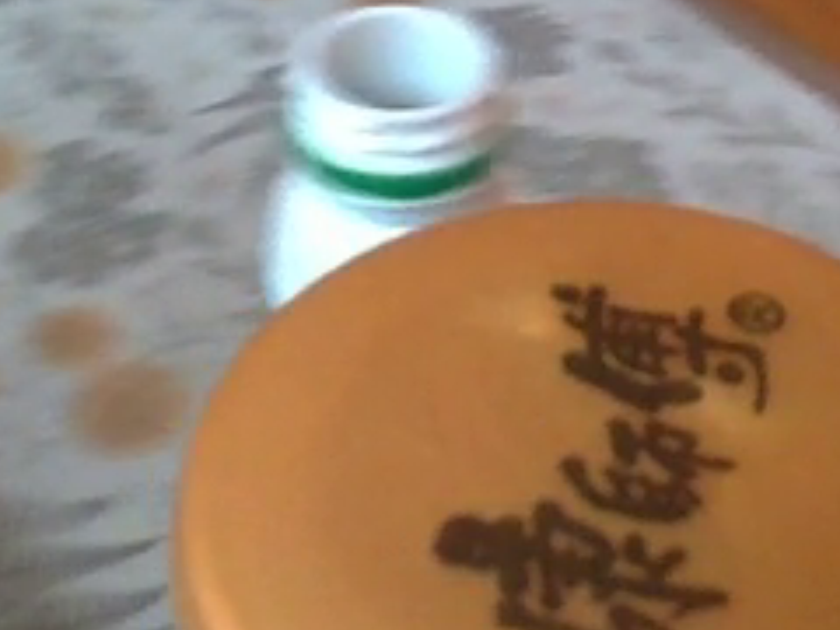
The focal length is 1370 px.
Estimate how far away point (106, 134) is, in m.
0.541
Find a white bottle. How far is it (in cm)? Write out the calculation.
Location: (390, 85)
Edge pixels: (288, 153), (491, 162)
Apparent span = √((491 − 288)² + (162 − 153)²) = 203 px
Physical span ≈ 3.7 cm
Depth = focal length × physical span / apparent span = 1370 × 3.7 / 203 = 25.0 cm
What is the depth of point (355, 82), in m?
0.245
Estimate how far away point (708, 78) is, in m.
0.585
